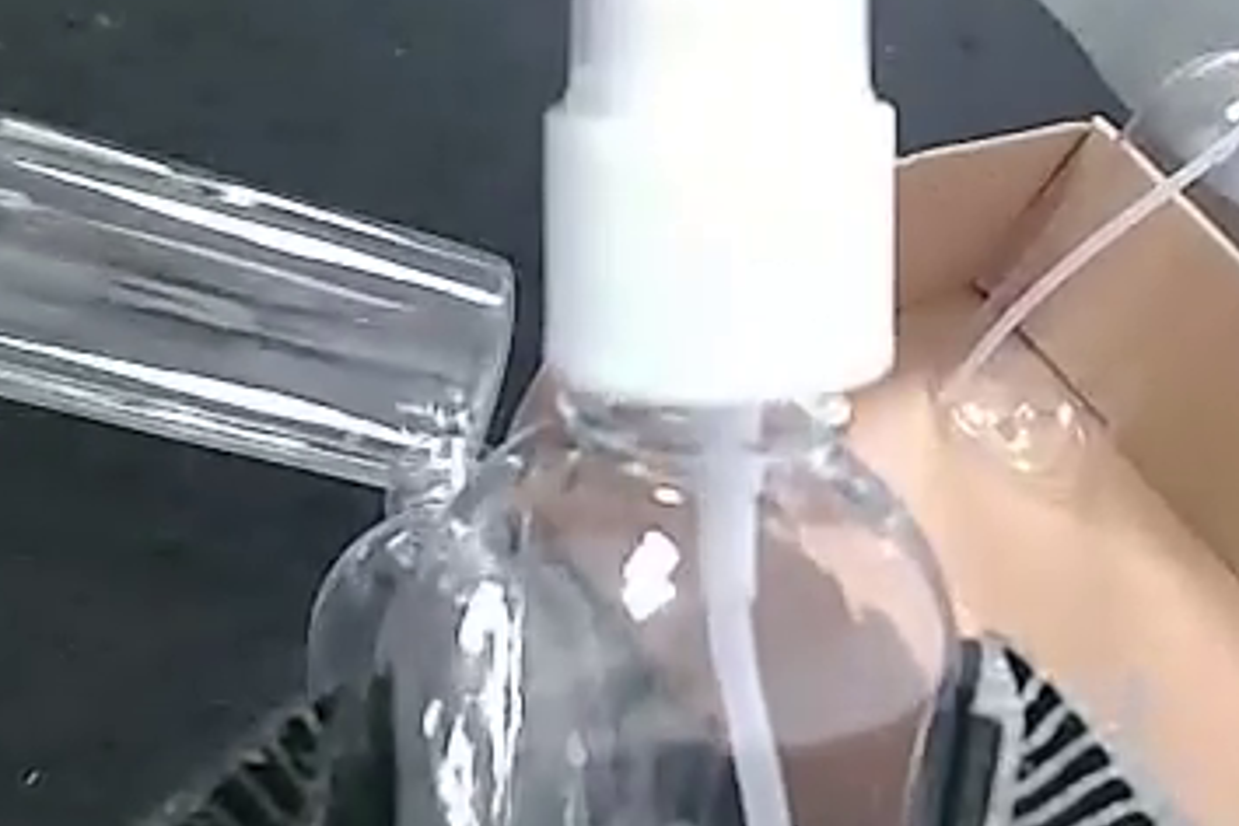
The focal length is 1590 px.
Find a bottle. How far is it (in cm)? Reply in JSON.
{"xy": [26, 260], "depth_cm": 22.9}
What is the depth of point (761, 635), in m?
0.12
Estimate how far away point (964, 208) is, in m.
0.34
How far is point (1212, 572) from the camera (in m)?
0.35
